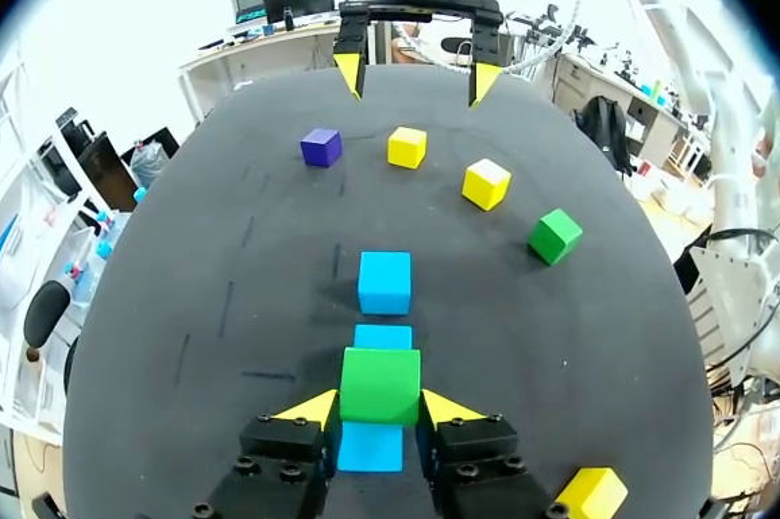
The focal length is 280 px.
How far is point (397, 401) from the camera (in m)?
0.097
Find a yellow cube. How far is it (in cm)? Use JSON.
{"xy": [487, 179], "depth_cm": 21.1}
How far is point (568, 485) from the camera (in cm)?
11.4
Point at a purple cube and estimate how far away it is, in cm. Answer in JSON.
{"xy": [321, 144], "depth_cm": 24.9}
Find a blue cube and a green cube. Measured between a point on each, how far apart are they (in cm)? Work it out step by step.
Blue cube: at (385, 270), depth ≈ 16.9 cm
Green cube: at (379, 391), depth ≈ 9.9 cm
Offset across the image ≈ 4.8 cm
Depth offset = 16.9 − 9.9 = 7.0 cm
Straight-line distance = √(offset across the image² + depth offset²) = √(4.8² + 7.0²) = 8.5 cm
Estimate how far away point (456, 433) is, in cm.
7.3
